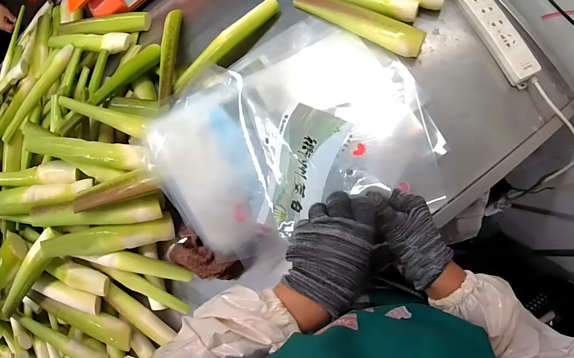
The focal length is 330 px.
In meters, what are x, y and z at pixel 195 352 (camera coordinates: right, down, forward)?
(-0.094, 0.159, 0.276)

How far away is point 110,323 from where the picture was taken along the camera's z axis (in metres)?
0.475

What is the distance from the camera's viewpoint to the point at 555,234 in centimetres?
71.4

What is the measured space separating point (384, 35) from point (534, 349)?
475 millimetres

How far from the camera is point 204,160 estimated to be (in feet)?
1.500

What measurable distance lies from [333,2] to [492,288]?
483 mm

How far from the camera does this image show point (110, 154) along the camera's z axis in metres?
0.461

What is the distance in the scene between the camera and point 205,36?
1.883 feet

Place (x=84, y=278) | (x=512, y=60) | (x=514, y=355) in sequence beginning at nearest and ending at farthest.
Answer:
(x=514, y=355), (x=512, y=60), (x=84, y=278)

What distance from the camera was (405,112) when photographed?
453mm

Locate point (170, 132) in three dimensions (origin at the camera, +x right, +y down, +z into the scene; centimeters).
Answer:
(-16.8, -6.4, 45.3)

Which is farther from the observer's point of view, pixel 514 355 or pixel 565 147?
pixel 565 147

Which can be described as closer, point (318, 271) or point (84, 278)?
point (318, 271)

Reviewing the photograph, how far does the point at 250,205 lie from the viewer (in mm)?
462

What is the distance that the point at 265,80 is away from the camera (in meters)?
0.493

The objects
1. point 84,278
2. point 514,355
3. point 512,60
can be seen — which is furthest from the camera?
point 84,278

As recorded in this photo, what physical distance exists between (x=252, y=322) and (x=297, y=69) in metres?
0.370

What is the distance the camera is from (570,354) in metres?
0.226

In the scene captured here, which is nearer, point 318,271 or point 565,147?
point 318,271

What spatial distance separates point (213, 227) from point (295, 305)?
211mm

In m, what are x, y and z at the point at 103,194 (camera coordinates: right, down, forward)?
(-0.272, 0.022, 0.436)

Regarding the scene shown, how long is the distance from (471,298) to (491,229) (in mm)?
1076

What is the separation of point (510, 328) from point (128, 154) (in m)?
0.531
